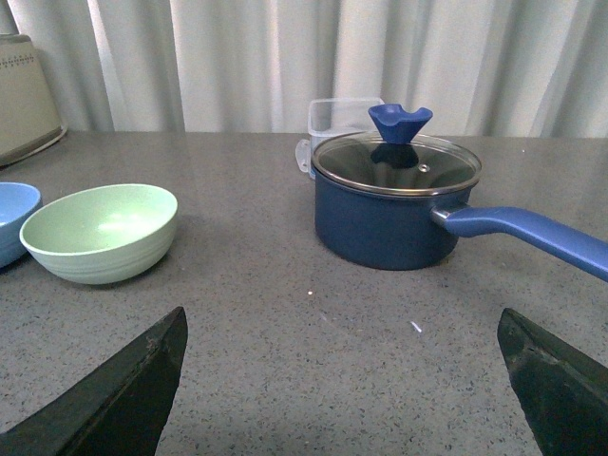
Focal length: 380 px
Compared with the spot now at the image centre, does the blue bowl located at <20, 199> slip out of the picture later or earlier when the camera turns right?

earlier

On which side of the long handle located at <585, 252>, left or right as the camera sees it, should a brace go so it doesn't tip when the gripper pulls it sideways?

left

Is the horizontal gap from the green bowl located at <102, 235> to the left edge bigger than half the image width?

no

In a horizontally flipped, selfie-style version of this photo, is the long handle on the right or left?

left

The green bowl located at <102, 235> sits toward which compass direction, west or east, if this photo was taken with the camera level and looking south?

east

